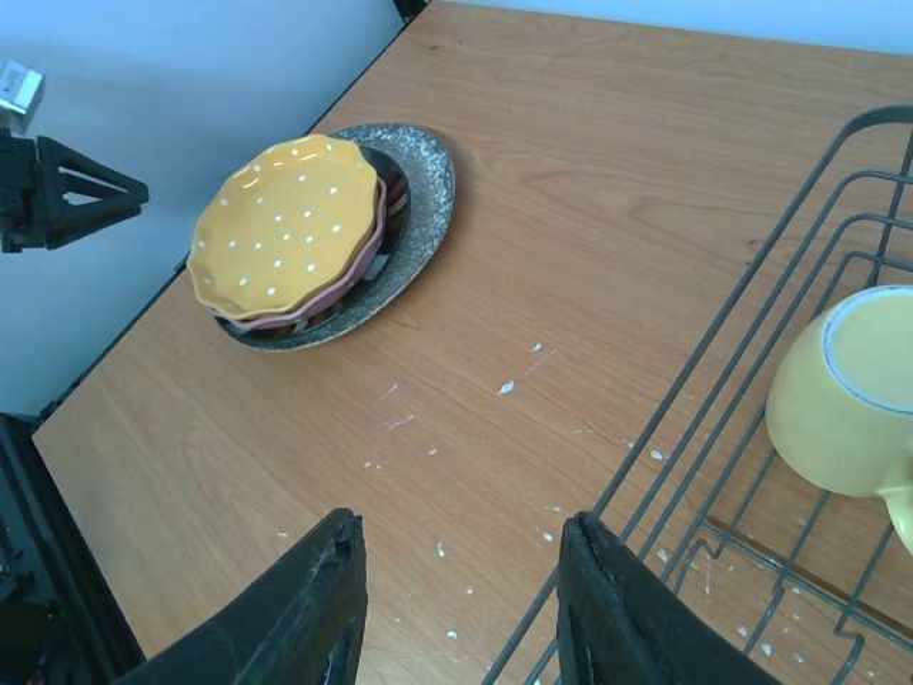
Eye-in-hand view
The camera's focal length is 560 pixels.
### Pulling the rack at (835, 246) toward the side edge of the photo it's closest to: right or left?
right

### Would the yellow mug at (842, 391) have to move leftward in the picture to reach its centre?
yes

